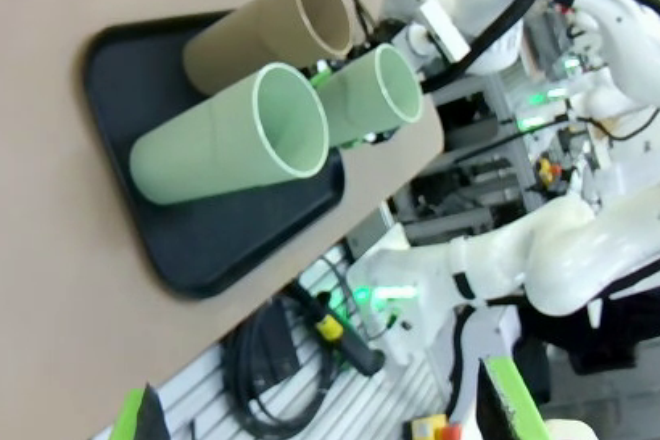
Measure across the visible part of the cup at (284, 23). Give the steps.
True size ≈ 16.6 cm
Endpoints: (183, 52), (344, 6)
Size in pixels = √((344 - 183)² + (52 - 6)²) = 167 px
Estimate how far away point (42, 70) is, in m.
0.45
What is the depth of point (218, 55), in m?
0.55
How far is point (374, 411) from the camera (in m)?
0.95
